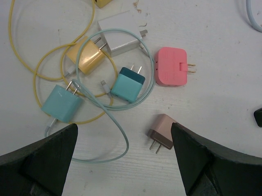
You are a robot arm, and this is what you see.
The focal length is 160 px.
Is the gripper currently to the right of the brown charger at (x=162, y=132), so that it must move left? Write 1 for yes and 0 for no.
0

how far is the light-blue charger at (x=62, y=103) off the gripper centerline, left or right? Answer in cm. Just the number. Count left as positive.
9.1

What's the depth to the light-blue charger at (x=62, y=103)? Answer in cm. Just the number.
22.3

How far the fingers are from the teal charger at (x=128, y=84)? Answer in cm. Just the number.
10.5

